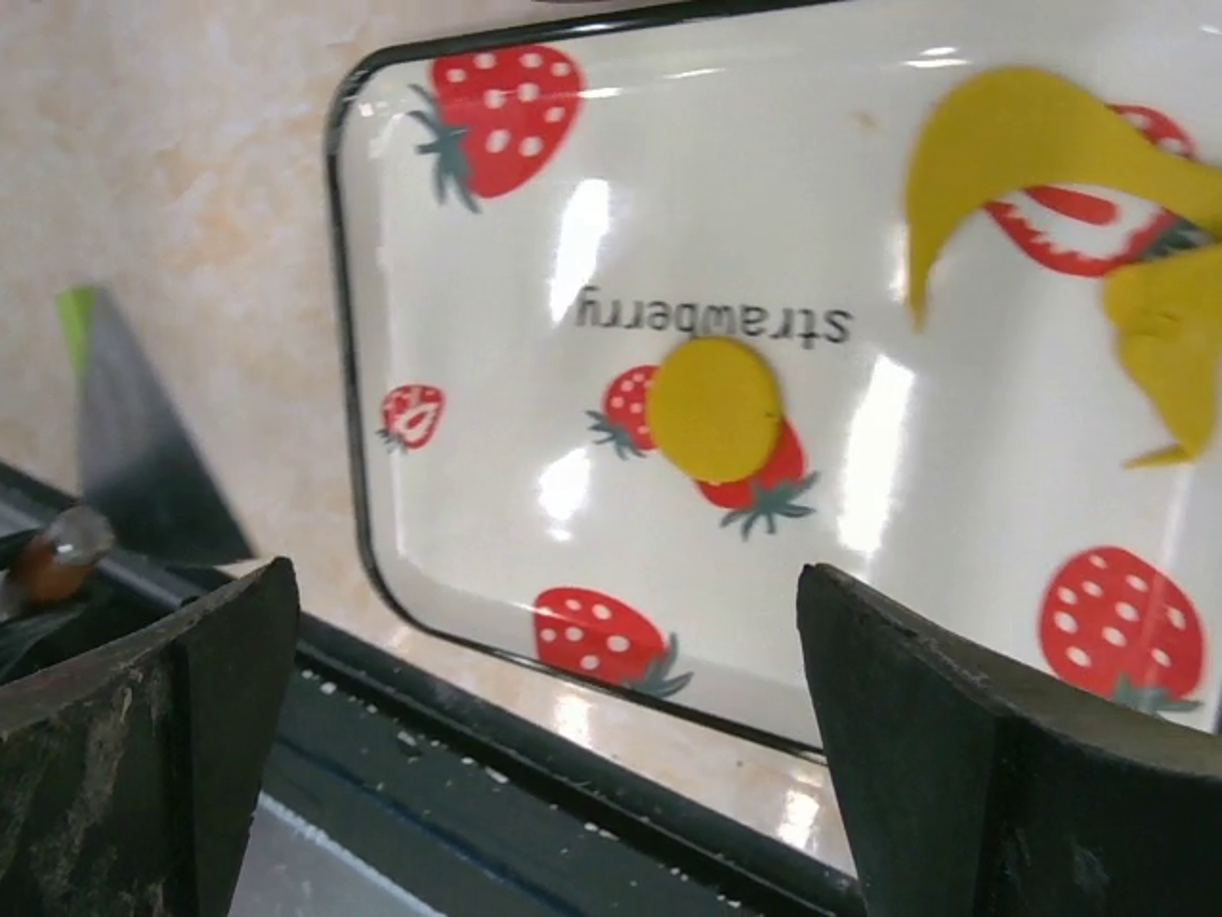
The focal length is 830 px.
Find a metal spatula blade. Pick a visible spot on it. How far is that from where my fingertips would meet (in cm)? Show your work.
Where the fingertips would meet: pixel (547, 578), depth: about 14.9 cm
Metal spatula blade: pixel (149, 488), depth: about 54.9 cm
Forward = object depth - fingertip depth = 54.9 - 14.9 = 40.0 cm
Right of the fingertips: about -27.7 cm
Down from the fingertips: about -0.4 cm
Straight-line distance = sqrt(forward^2 + right^2 + down^2) = sqrt(40.0^2 + (-27.7)^2 + (-0.4)^2) = 48.7 cm
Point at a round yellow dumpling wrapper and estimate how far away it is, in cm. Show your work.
Location: (713, 392)
Edges: (714, 339), (714, 482)
Size in the image = 482 - 339 = 143 px
True size: about 5.5 cm
Distance from the camera = focal length * true size / size in the image = 830 * 5.5 / 143 = 31.9 cm
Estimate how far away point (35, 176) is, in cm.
52.9
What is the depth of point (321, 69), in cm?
37.9
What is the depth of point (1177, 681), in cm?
24.9
